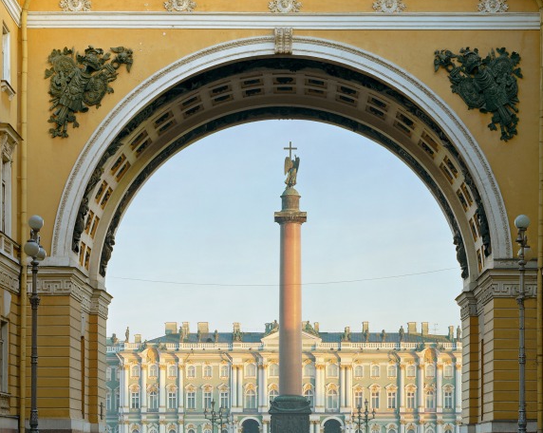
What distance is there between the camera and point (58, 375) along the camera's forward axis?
42.4 m

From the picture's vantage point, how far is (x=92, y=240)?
1863 inches

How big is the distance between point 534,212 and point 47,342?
1568 centimetres

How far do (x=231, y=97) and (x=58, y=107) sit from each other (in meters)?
6.66

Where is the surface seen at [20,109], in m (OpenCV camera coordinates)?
(-7.90, -3.36, 43.30)

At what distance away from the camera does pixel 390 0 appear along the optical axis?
43.8 m

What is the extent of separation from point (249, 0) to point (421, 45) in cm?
568

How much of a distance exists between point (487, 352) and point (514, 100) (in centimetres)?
811

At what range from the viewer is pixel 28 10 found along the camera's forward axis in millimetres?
43564

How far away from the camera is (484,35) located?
43.6m

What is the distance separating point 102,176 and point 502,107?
1307 centimetres

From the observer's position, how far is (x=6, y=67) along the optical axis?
42.5 meters

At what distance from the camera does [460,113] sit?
43.5m

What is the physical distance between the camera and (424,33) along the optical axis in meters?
43.7

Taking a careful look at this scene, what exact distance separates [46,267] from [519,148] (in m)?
15.2

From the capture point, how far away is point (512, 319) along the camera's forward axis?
42335 millimetres

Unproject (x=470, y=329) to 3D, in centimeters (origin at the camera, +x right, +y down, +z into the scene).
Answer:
(685, 391, 4718)

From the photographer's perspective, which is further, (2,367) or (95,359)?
(95,359)

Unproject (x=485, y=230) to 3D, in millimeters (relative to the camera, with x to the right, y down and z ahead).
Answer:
(6852, 440, 43854)
